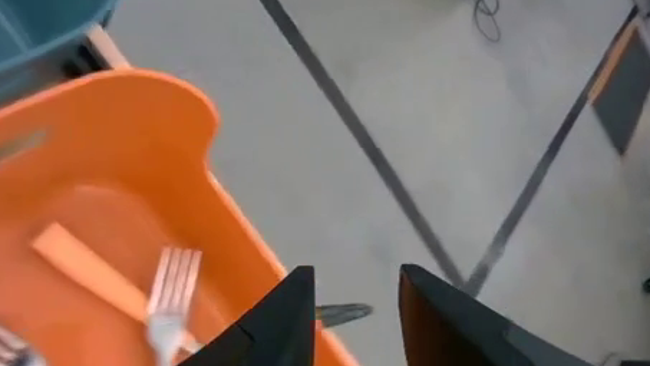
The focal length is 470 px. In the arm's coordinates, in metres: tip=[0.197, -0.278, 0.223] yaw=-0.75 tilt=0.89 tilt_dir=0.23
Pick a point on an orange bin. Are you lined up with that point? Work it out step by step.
Orange bin: pixel (78, 187)
Spot straight below the gripper: (126, 332)
Offset right in the picture ≈ -0.042 m
Offset up in the picture ≈ 0.082 m
Picture right, in the arm's axes = (cos(yaw), sin(yaw)) = (cos(-0.75), sin(-0.75)) = (0.732, -0.682)
Picture up, in the arm's axes = (-sin(yaw), cos(yaw)) = (0.682, 0.732)
Move = offset right × picture right + offset up × picture up = -0.042 × (0.732, -0.682) + 0.082 × (0.682, 0.732) = (0.025, 0.089) m
New position = tip + move = (0.197, -0.278) + (0.025, 0.089) = (0.222, -0.189) m
Distance to move = √(0.025² + 0.089²) = 0.092 m
Lined up (within 0.02 m)? 0.092 ≥ 0.02, so no
